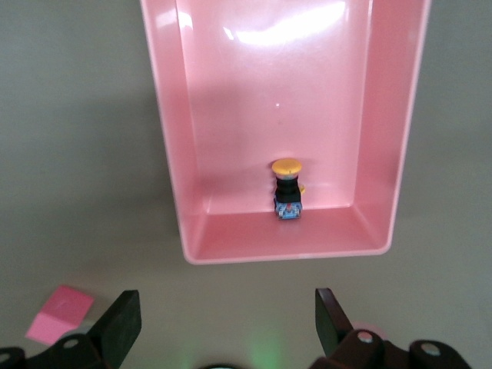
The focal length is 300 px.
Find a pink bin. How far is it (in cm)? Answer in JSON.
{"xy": [265, 81], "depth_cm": 36.5}
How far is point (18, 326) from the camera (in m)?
0.549
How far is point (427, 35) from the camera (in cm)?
34.5
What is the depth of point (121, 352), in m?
0.127
